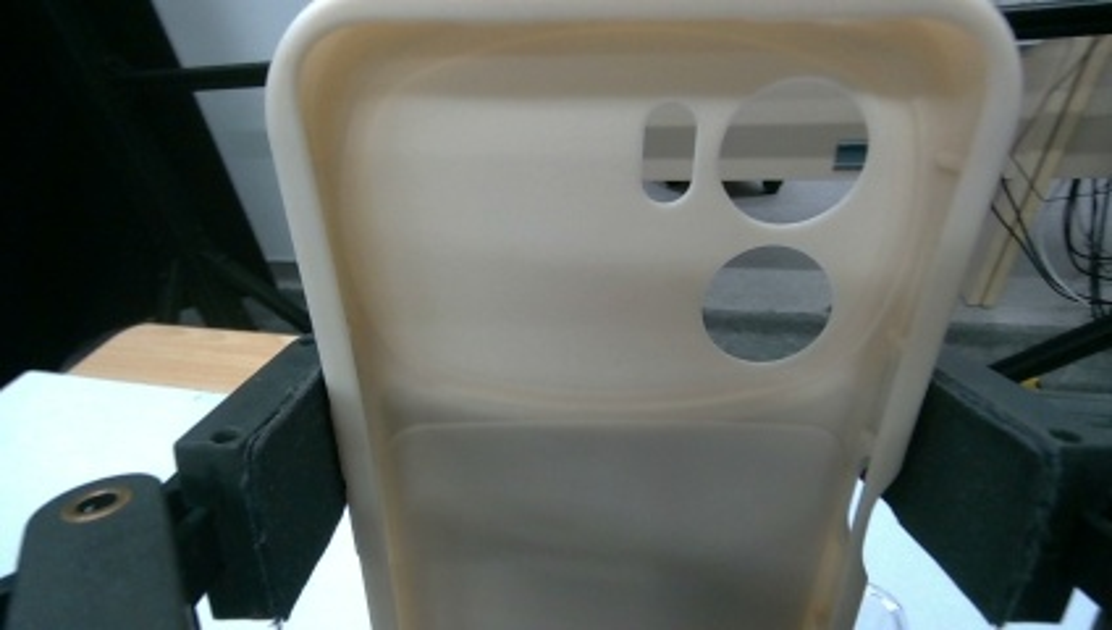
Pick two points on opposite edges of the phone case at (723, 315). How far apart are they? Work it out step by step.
True size: about 7.5 cm
Opposite edges: (313, 315), (948, 315)
Size in pixels = 948 - 313 = 635 px
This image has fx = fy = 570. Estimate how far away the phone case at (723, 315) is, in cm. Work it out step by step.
Depth = focal length * true size / size in pixels = 570 * 7.5 / 635 = 6.7 cm
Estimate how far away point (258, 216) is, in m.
1.642
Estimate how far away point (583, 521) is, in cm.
8.2
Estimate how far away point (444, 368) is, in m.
0.074
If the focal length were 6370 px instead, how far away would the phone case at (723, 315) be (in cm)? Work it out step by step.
Depth = focal length * true size / size in pixels = 6370 * 7.5 / 635 = 75.2 cm
